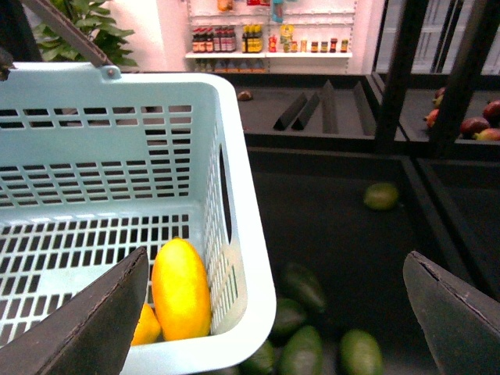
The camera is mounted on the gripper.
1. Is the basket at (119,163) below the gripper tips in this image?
Nope
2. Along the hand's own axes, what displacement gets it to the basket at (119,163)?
6.7 in to the left / 3.6 in down / 10.7 in forward
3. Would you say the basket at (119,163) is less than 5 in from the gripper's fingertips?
Nope
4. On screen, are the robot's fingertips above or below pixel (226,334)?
Above
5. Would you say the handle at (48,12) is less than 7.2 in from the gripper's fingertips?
Nope
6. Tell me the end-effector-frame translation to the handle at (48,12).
6.8 in to the left / 2.8 in up / 8.4 in forward
